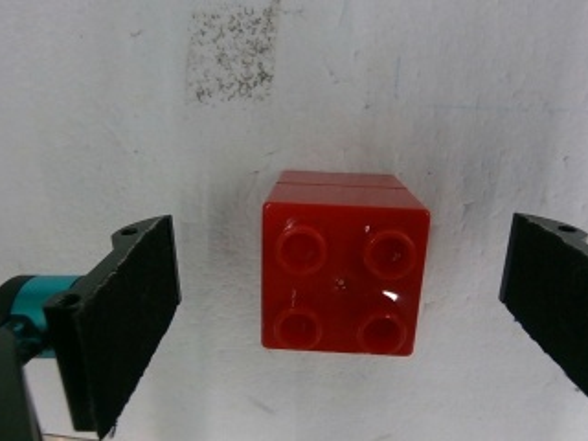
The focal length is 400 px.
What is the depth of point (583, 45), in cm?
10.2
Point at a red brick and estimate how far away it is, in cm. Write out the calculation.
Position in the image: (346, 267)
Endpoints: (263, 259), (422, 267)
Size in pixels = √((422 - 263)² + (267 - 259)²) = 159 px
True size ≈ 3.0 cm
Distance = focal length · true size / size in pixels = 400 · 3.0 / 159 = 7.5 cm
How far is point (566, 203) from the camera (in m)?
0.11
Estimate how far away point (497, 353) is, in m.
0.13
